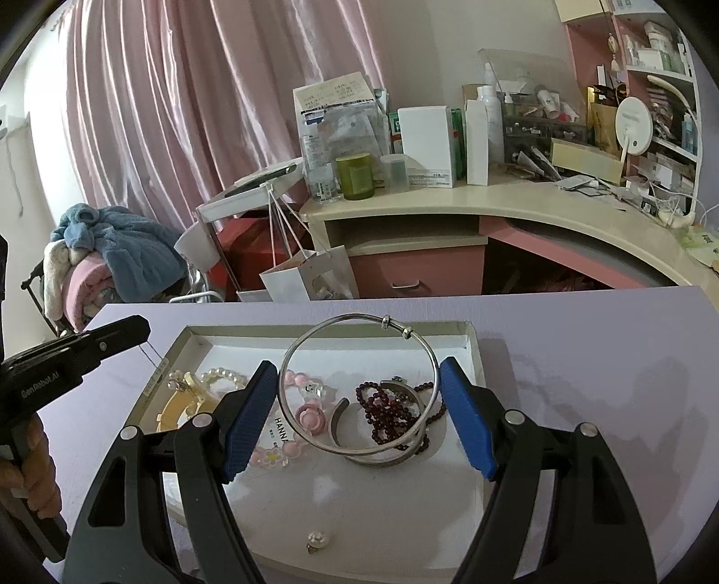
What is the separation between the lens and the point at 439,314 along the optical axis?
0.258 meters

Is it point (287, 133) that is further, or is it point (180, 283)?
point (180, 283)

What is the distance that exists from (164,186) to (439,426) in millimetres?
1235

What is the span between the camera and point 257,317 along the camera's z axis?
31.0 centimetres

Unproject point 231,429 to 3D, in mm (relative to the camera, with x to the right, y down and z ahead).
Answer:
(-38, 41, 70)

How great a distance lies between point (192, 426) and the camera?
6.6cm

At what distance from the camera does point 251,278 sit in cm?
66.9

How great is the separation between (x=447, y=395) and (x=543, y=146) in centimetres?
83.1

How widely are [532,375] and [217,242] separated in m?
0.675

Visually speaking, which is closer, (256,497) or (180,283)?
(256,497)

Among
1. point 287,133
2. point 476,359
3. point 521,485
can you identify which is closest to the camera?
point 521,485

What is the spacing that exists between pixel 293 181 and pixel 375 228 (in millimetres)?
219

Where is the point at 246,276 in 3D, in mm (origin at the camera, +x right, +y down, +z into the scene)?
(-287, -38, 671)

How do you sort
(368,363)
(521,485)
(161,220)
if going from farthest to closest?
(161,220), (368,363), (521,485)

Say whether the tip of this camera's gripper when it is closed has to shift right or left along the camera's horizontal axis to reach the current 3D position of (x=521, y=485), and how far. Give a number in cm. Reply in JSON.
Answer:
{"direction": "right", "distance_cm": 3.8}

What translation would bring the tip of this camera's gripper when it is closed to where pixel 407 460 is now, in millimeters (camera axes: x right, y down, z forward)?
(31, 73, 26)

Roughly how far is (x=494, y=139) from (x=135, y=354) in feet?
3.036

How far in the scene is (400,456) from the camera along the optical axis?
15.2cm

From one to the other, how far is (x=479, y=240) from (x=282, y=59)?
0.840m

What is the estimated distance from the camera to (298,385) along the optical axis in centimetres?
21.4

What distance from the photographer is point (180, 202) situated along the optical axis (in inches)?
36.58

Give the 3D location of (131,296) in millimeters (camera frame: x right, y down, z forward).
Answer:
(-819, 17, 753)

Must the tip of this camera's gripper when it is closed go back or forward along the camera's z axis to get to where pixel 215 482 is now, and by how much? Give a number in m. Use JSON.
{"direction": "back", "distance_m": 0.080}

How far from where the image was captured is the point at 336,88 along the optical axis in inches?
22.62

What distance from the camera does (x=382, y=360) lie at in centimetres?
22.3

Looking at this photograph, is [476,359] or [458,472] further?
[476,359]

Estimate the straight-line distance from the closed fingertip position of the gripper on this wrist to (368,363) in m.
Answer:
0.098
